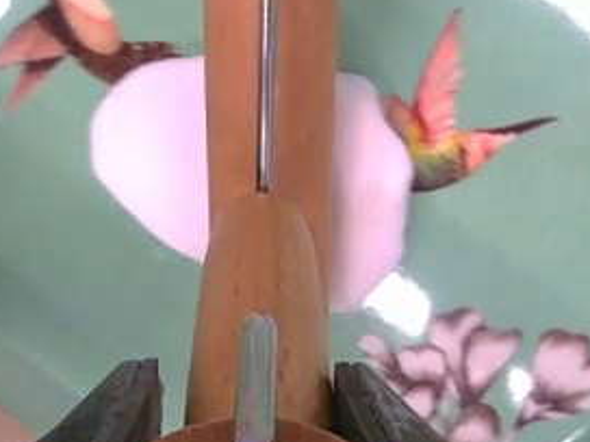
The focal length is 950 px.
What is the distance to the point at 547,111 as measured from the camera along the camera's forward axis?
10.17 inches

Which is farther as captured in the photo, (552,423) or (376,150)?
(552,423)

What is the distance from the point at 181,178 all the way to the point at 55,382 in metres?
0.090

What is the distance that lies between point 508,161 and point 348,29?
0.058m

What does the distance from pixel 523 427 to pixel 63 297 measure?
0.151 meters

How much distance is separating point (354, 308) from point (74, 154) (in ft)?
0.316

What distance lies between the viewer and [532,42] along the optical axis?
253 millimetres

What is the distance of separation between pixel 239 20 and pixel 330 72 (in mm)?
26

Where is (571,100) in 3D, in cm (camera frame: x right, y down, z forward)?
(7.4, -3.2, 25.7)

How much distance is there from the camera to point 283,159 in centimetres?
21.4

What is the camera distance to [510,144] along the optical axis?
0.863 feet

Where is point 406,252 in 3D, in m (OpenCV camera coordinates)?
(0.033, 0.009, 0.278)

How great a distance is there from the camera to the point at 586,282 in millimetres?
274

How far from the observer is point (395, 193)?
27.1 centimetres

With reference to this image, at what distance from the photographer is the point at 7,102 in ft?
0.919

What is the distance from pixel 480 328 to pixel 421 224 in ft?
0.122

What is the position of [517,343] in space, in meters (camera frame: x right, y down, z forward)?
(0.066, 0.037, 0.284)

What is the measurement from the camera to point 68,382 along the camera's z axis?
12.36 inches

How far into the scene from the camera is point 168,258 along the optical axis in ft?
0.952
